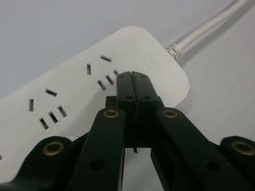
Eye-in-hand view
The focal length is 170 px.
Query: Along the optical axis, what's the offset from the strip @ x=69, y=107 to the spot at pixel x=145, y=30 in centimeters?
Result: Around 2.3 centimeters
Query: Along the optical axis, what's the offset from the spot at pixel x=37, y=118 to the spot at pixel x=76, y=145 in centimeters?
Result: Around -3.3 centimeters
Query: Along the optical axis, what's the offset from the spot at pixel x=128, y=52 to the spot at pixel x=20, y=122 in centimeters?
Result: Around -2.2 centimeters
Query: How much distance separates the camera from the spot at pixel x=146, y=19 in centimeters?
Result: Around 17.2 centimeters
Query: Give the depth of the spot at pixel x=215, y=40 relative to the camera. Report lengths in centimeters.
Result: Around 17.1 centimeters
